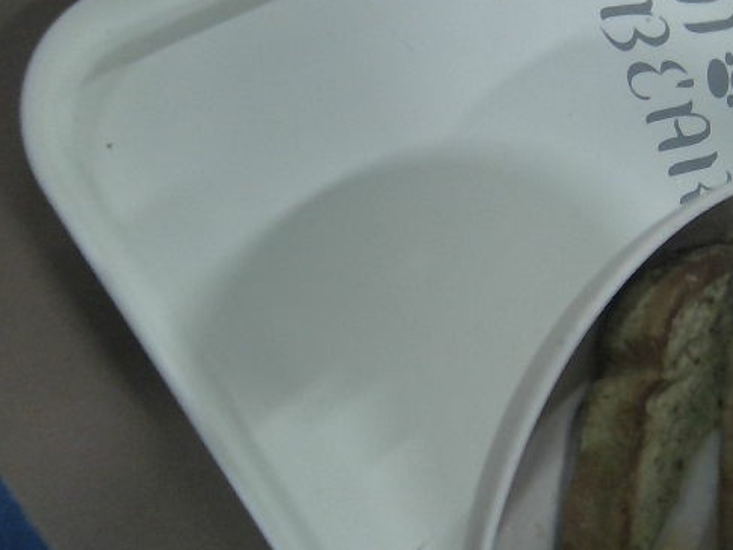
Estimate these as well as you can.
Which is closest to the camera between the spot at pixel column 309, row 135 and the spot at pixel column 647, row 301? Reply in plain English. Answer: The spot at pixel column 647, row 301 sits closer.
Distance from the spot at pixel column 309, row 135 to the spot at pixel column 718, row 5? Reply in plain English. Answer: About 17.7 centimetres.
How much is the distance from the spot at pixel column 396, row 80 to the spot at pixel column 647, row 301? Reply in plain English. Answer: Somewhere around 9.6 centimetres.
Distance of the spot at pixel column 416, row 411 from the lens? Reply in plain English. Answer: It's 20.6 centimetres away.
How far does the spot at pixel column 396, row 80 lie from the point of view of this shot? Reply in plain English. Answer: The spot at pixel column 396, row 80 sits about 20.4 centimetres away.
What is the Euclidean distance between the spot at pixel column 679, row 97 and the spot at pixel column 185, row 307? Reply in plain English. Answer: They're about 19.0 centimetres apart.
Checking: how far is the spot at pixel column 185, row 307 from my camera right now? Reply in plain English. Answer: 17.9 centimetres or so.
